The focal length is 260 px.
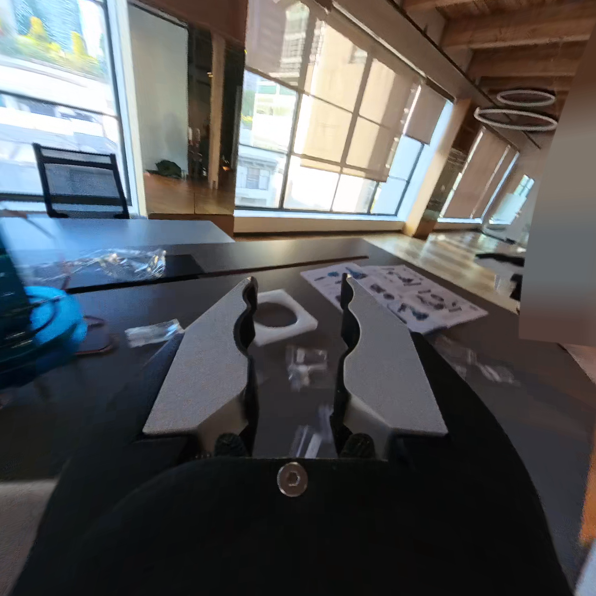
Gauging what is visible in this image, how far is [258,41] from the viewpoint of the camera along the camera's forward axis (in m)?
2.95

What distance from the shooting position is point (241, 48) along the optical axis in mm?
2422

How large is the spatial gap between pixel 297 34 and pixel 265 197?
1928 mm

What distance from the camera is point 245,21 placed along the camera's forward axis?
235.2cm

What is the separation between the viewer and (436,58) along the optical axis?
4140 mm

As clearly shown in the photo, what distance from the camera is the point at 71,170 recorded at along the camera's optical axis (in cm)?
179.6

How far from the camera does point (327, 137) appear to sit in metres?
4.20

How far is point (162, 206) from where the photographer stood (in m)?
2.67

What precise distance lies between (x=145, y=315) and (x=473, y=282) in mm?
4947

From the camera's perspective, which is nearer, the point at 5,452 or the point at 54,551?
the point at 54,551

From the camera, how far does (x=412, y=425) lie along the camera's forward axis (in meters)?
0.06

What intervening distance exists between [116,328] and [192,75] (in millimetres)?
2883

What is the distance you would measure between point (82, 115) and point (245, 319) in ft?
11.73

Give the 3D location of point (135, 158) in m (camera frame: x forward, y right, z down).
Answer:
(2.515, -1.575, -1.345)

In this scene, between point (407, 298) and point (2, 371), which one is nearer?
point (2, 371)

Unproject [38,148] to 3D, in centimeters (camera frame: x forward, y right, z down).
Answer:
(167.5, -166.9, -96.1)

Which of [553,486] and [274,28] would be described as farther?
[274,28]

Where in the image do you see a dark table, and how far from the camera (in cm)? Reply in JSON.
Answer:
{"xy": [200, 302], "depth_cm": 44.2}
